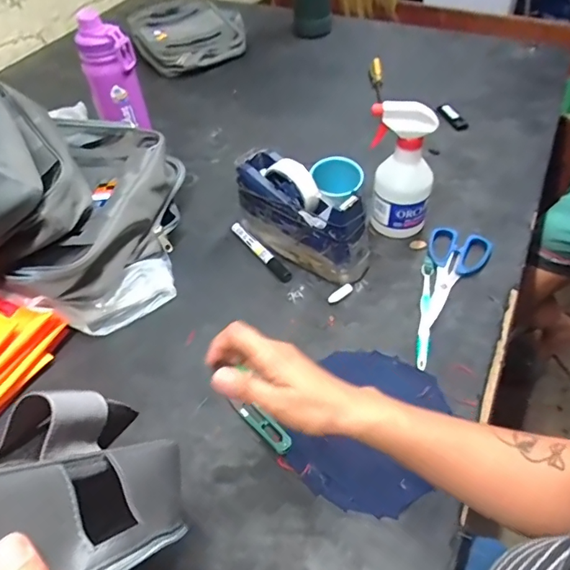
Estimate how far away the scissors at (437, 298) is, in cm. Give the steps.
Edge pixels: (488, 240), (416, 365)
Physical span across the line of sight ~ 18.7 cm
Span in pixels = sqrt((488 - 416)**2 + (365 - 240)**2) = 144 px
Focal length ~ 470 px
Depth = focal length * physical span / span in pixels = 470 * 18.7 / 144 = 61.0 cm
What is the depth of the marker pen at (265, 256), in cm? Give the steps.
Edge pixels: (233, 223), (289, 280)
Physical span across the line of sight ~ 11.4 cm
Span in pixels = sqrt((289 - 233)**2 + (280 - 223)**2) = 80 px
Depth = focal length * physical span / span in pixels = 470 * 11.4 / 80 = 67.0 cm
